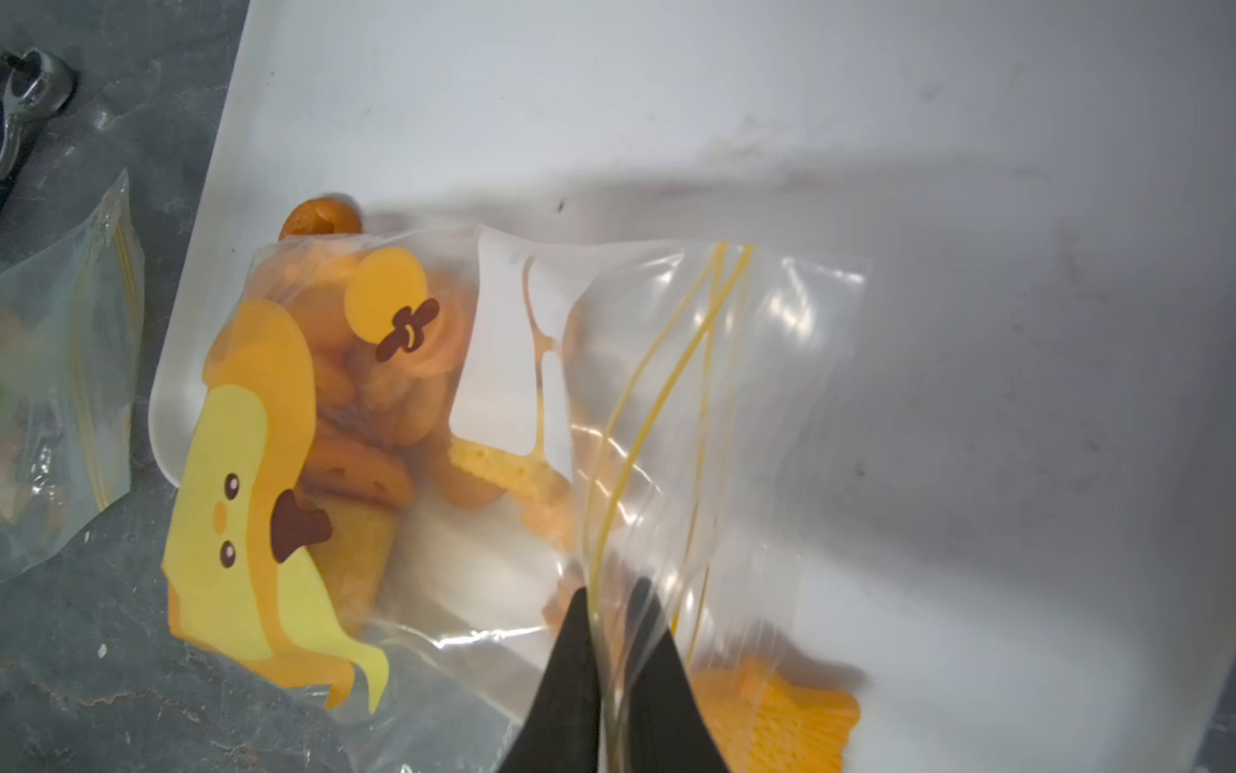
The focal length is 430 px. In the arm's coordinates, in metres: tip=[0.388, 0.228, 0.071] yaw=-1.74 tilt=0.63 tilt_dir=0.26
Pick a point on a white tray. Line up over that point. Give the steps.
White tray: at (998, 146)
Spot straight below the gripper: (657, 548)
Gap right in the image ≈ 0.100 m
Gap up in the image ≈ 0.115 m
Image right, in the arm's axes = (cos(yaw), sin(yaw)) = (cos(-1.74), sin(-1.74)) = (-0.168, -0.986)
Image up, in the arm's axes = (-sin(yaw), cos(yaw)) = (0.986, -0.168)
Move = gap right × image right + gap up × image up = 0.100 × (-0.168, -0.986) + 0.115 × (0.986, -0.168) = (0.097, -0.118) m
Goal = tip + move = (0.388, 0.228) + (0.097, -0.118) = (0.485, 0.110) m
Length of the move = √(0.097² + (-0.118)²) = 0.153 m
Lined up before moving (within 0.02 m)? 0.153 ≥ 0.02, so no
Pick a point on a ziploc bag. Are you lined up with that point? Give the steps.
Ziploc bag: at (96, 344)
Spot straight below the gripper: (657, 548)
Gap right in the image ≈ -0.335 m
Gap up in the image ≈ 0.079 m
Image right, in the arm's axes = (cos(yaw), sin(yaw)) = (cos(-1.74), sin(-1.74)) = (-0.168, -0.986)
Image up, in the arm's axes = (-sin(yaw), cos(yaw)) = (0.986, -0.168)
Move = gap right × image right + gap up × image up = -0.335 × (-0.168, -0.986) + 0.079 × (0.986, -0.168) = (0.134, 0.317) m
Goal = tip + move = (0.388, 0.228) + (0.134, 0.317) = (0.522, 0.545) m
Length of the move = √(0.134² + 0.317²) = 0.344 m
Lined up (within 0.02 m)? 0.344 ≥ 0.02, so no
